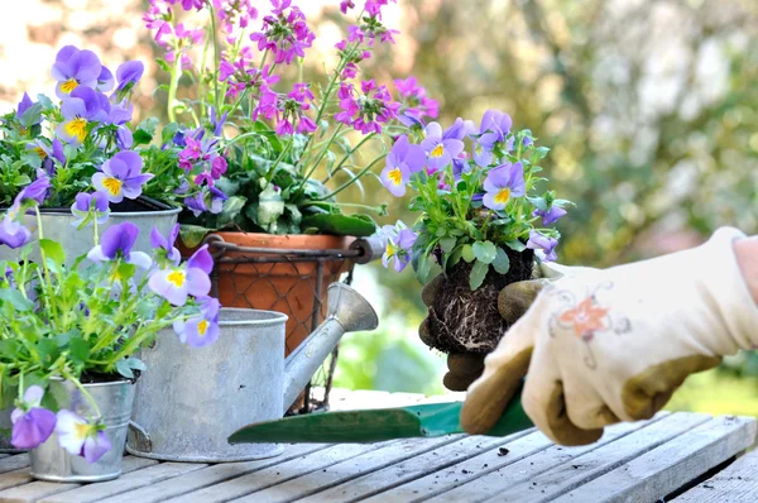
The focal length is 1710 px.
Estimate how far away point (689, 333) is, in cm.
97.0
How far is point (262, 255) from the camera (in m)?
1.29
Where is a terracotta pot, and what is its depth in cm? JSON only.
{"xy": [279, 278], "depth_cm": 131.3}
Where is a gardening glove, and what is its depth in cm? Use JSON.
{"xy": [507, 310], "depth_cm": 123.1}
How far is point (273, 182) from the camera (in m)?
1.36
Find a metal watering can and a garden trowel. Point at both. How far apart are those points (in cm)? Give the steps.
Metal watering can: at (233, 382), depth ≈ 116.3 cm
Garden trowel: at (375, 424), depth ≈ 108.9 cm
Offset in the image plane ≈ 9.9 cm
Depth offset = 116.3 - 108.9 = 7.4 cm
Straight-line distance = sqrt(offset in the image plane^2 + depth offset^2) = sqrt(9.9^2 + 7.4^2) = 12.4 cm
